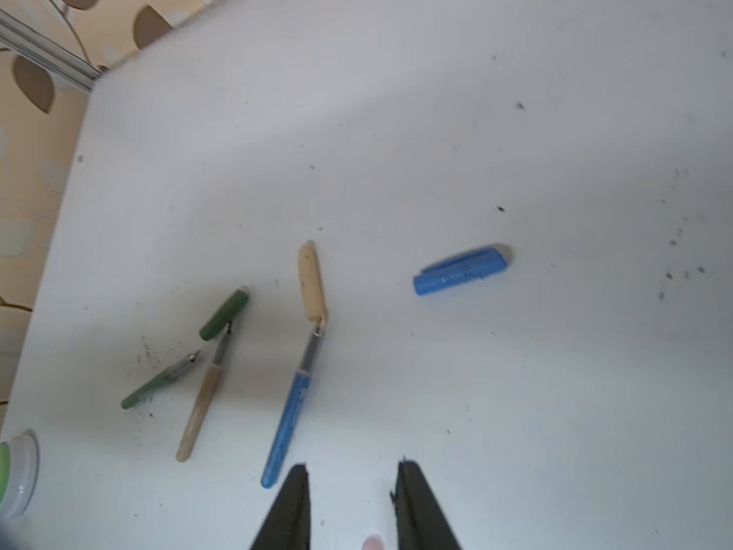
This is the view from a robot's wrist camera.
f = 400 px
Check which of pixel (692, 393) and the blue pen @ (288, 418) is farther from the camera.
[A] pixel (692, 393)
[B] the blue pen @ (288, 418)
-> B
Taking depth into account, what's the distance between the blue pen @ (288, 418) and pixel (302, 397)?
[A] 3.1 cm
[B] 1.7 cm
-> B
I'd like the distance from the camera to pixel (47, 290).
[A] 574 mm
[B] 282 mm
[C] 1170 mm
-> A
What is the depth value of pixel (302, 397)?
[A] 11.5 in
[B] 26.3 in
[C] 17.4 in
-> A
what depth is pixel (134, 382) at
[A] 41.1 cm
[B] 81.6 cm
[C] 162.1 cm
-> A
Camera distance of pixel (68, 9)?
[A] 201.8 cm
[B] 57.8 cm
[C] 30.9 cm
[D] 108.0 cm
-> B
